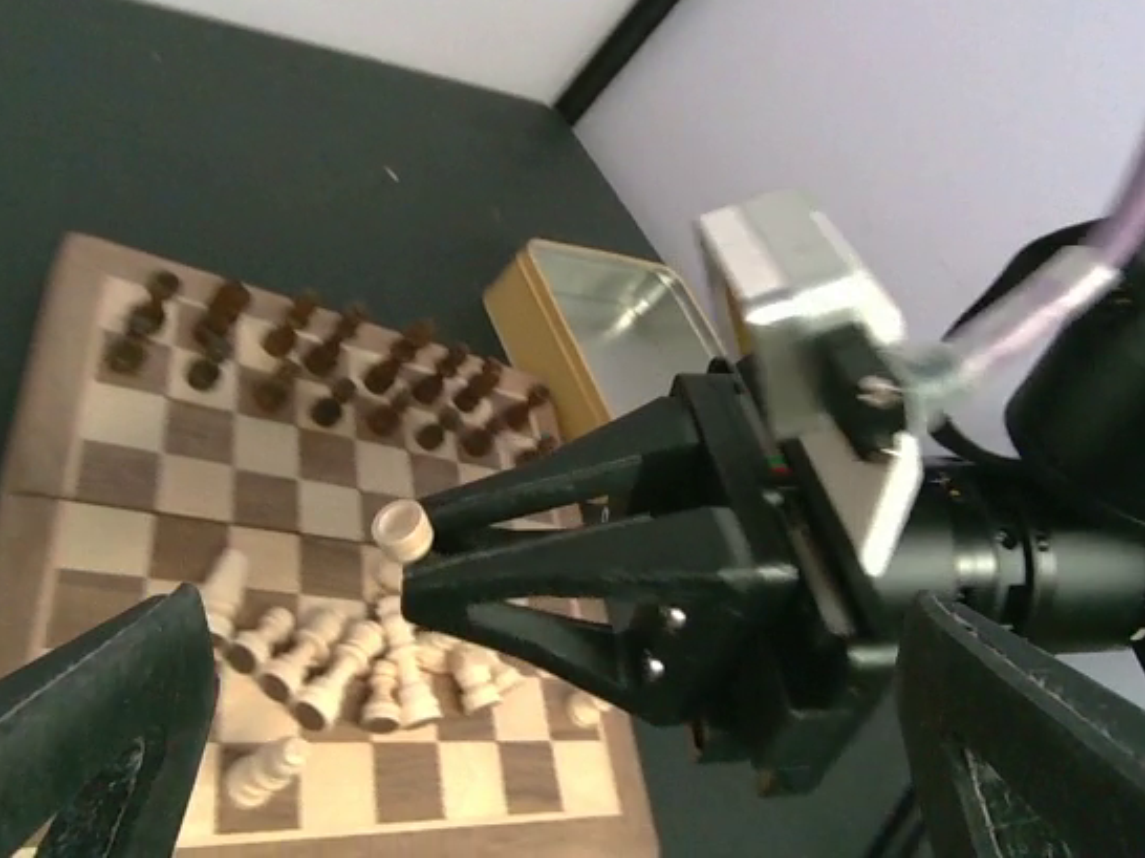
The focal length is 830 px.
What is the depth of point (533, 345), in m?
0.559
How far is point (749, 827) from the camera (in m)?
0.455
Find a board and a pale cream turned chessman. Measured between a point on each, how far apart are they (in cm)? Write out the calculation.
Board: at (137, 475), depth ≈ 33.3 cm
Pale cream turned chessman: at (282, 674), depth ≈ 30.7 cm
Gap across the image ≈ 9.8 cm
Depth gap = 33.3 − 30.7 = 2.6 cm
Distance = √(gap across the image² + depth gap²) = √(9.8² + 2.6²) = 10.1 cm
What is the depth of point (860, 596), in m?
0.177
